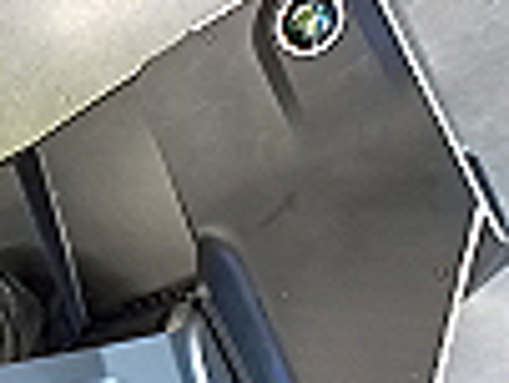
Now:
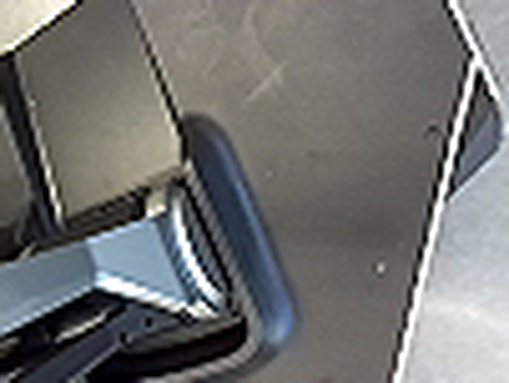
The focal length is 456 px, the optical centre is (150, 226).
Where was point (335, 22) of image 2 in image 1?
[342, 157]
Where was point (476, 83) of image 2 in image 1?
[480, 232]
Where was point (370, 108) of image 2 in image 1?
[378, 242]
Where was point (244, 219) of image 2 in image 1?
[260, 340]
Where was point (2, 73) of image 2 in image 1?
[27, 172]
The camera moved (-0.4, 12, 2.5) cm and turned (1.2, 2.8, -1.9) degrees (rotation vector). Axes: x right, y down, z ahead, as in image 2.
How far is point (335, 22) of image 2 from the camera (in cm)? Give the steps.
Match in image 1: (342, 157)
Lens distortion: small
Corrected for the turn = (342, 157) rotated by (-1.2, -2.8, 1.9) degrees = (318, 174)
Parallax in y = 174 − 22 = 152 px
Pixels from centre = 174 − 226 = -52 px
Depth = (focal length × move down − pixels from centre × move ahead) ÷ parallax = (456 × 12 − (-52) × 2.5) ÷ 152 = (5472 − (-130)) ÷ 152 = 5602 ÷ 152 = 36.9 cm
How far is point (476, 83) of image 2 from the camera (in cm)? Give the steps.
Match in image 1: (480, 232)
Lens distortion: small
Corrected for the turn = (480, 232) rotated by (-1.2, -2.8, 1.9) degrees = (447, 251)
Parallax in y = 251 − 83 = 168 px
Pixels from centre = 251 − 226 = 25 px
Depth = (focal length × move down − pixels from centre × move ahead) ÷ parallax = (456 × 12 − 25 × 2.5) ÷ 168 = (5472 − 62.5) ÷ 168 = 5409.5 ÷ 168 = 32.2 cm
